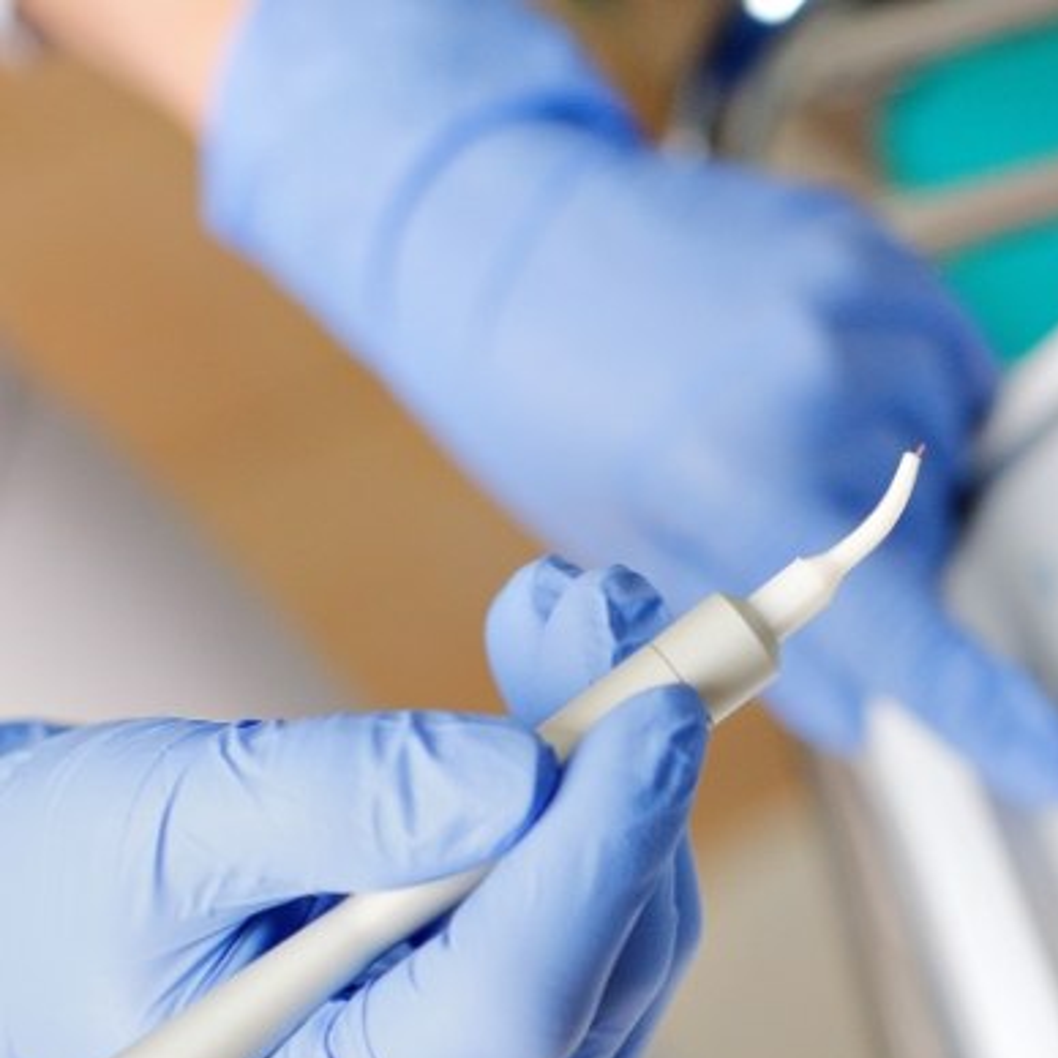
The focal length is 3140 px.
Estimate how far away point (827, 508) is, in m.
0.598
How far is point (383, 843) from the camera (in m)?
0.423
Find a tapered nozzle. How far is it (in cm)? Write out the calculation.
Position in the image: (833, 563)
Endpoints: (770, 631), (923, 448)
Size in pixels = sqrt((923 - 770)^2 + (631 - 448)^2) = 239 px
Physical size: about 3.1 cm
Distance = focal length * physical size / size in pixels = 3140 * 3.1 / 239 = 40.7 cm
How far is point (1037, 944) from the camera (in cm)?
57.4
